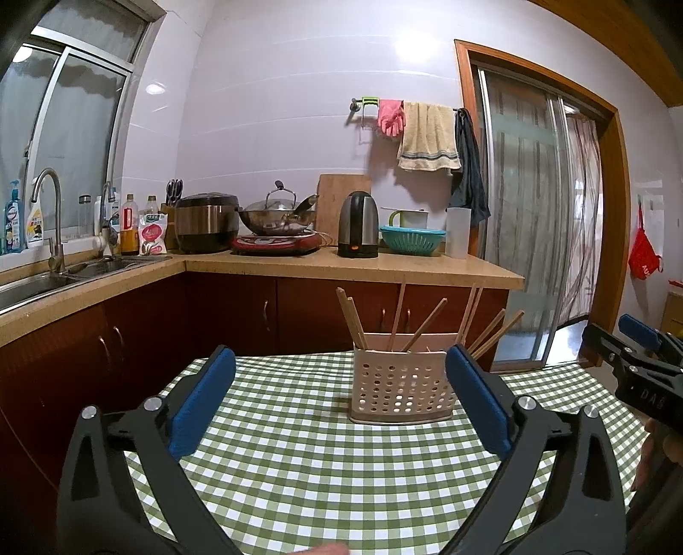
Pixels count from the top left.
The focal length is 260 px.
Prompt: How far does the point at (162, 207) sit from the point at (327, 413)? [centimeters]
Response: About 116.7cm, straight-line.

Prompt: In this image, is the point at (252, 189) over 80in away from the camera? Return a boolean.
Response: False

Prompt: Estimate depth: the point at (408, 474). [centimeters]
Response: Its depth is about 27.7cm.

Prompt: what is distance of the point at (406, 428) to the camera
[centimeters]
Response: Approximately 37.5cm.

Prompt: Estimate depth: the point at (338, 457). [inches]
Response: The camera is 12.4in from the point at (338, 457).

